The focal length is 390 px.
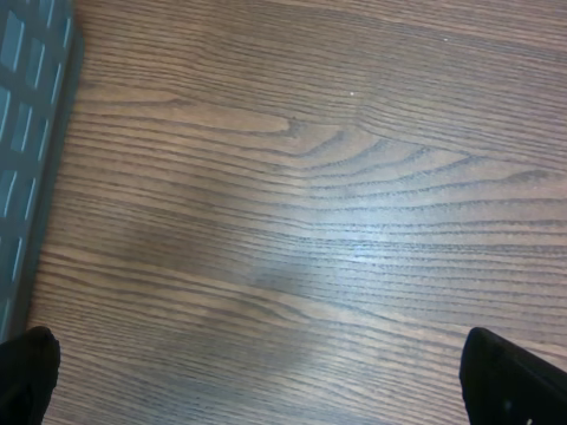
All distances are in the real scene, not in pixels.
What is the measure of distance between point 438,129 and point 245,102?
0.471 feet

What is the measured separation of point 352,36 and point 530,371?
0.28 metres

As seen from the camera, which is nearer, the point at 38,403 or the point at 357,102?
the point at 38,403

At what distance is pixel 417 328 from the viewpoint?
0.27m

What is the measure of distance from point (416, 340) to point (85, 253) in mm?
241

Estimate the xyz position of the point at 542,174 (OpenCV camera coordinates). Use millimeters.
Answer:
(187, -28, 290)

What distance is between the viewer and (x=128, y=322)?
0.26m

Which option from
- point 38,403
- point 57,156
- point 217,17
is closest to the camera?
point 38,403

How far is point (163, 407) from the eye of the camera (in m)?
0.26

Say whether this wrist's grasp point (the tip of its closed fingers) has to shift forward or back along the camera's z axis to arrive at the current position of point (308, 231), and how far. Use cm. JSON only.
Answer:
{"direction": "forward", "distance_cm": 18.1}

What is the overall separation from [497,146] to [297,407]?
235 millimetres

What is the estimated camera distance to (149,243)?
0.27 meters

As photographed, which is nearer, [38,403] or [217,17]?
[38,403]

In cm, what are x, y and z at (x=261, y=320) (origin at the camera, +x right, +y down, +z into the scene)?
(-1.6, 7.6, 26.7)

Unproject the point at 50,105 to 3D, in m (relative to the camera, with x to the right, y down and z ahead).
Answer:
(-0.145, -0.066, 0.227)

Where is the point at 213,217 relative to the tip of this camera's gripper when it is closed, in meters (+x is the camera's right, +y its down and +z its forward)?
(-0.043, -0.030, 0.178)

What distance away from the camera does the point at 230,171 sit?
27.7cm

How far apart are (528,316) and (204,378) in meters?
0.23

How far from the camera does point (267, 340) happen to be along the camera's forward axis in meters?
0.27

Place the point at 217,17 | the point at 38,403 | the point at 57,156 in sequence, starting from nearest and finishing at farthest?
the point at 38,403, the point at 57,156, the point at 217,17

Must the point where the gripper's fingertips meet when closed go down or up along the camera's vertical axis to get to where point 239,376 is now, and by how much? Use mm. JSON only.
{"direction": "down", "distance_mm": 79}

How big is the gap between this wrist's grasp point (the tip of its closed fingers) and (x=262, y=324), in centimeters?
17.8

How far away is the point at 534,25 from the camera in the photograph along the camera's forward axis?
0.30m

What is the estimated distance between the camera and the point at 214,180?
0.28m

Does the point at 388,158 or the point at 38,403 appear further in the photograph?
the point at 388,158

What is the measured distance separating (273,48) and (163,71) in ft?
0.28

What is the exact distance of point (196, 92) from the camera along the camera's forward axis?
28.2cm
